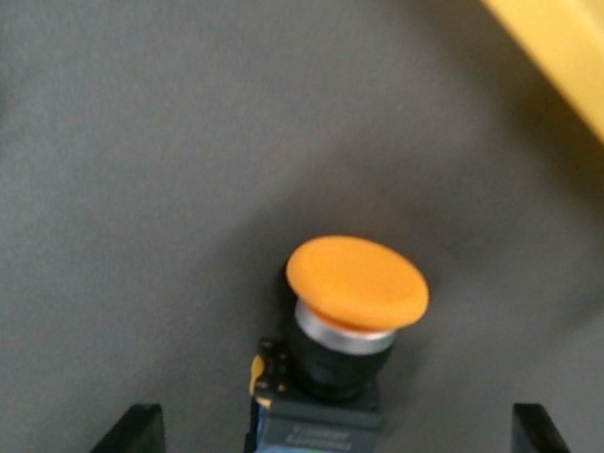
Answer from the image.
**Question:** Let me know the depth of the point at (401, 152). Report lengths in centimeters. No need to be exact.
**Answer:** 17 cm

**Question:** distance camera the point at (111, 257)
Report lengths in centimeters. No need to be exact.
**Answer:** 18 cm

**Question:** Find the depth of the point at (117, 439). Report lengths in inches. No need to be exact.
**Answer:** 5 in

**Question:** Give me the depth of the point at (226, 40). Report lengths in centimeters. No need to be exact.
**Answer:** 15 cm

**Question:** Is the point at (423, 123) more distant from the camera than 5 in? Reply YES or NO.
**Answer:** YES

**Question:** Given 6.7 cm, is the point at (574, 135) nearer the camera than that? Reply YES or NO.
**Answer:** NO

